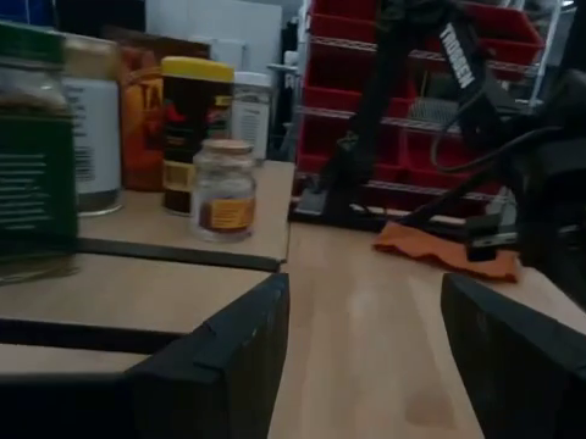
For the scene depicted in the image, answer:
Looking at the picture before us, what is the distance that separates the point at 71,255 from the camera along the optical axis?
0.664 feet

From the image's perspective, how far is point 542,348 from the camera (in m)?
0.06

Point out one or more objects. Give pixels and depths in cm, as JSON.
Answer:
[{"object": "green jar", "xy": [6, 134], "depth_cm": 17.3}]

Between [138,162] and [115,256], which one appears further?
[138,162]

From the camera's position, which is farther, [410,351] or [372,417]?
[410,351]

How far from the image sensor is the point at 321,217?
0.77 metres

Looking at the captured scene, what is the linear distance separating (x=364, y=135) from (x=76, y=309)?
599 mm

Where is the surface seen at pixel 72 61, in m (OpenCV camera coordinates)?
(-0.127, -0.091, 0.241)

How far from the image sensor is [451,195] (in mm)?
723

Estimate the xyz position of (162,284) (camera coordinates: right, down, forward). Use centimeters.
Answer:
(-6.3, 3.2, 19.9)

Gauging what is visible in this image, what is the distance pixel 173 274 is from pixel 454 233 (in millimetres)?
642

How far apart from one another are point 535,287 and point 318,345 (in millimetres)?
391

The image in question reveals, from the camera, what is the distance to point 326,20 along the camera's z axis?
6.276 ft

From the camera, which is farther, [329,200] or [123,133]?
[329,200]

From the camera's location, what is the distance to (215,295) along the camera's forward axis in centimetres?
19.3

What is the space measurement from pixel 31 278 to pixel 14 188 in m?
0.04

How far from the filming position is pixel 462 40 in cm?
51.2

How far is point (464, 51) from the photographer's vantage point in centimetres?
50.4
